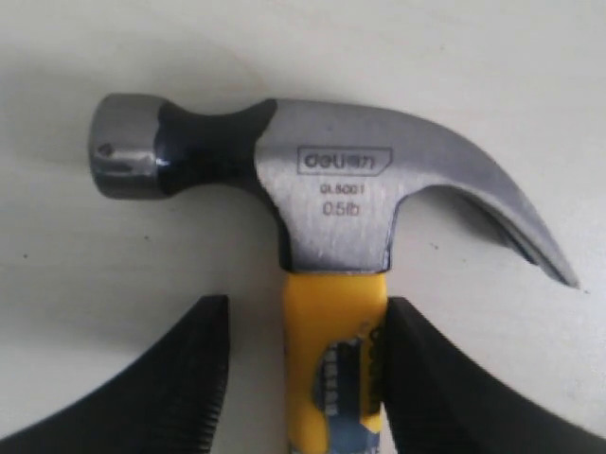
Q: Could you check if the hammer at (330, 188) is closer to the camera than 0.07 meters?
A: nope
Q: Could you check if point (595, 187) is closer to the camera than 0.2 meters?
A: yep
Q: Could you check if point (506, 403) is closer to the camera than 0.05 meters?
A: nope
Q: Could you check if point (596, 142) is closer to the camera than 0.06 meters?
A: nope
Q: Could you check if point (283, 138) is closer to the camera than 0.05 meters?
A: nope
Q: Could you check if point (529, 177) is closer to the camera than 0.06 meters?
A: nope
